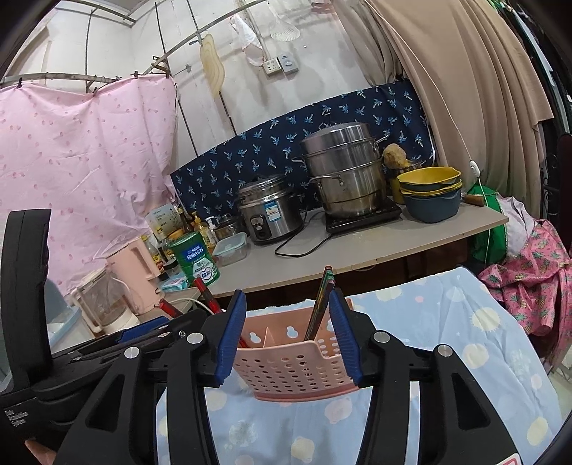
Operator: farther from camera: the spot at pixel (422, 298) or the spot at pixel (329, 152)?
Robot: the spot at pixel (329, 152)
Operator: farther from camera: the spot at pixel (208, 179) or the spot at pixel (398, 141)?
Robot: the spot at pixel (208, 179)
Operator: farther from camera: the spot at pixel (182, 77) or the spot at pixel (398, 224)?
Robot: the spot at pixel (182, 77)
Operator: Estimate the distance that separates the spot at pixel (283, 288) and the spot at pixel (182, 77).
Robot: 139.7 cm
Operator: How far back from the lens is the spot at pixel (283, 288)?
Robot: 66.0 cm
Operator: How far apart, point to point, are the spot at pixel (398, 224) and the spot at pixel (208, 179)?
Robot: 99.3 cm
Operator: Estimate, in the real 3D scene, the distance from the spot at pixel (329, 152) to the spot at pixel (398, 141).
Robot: 46.3 cm
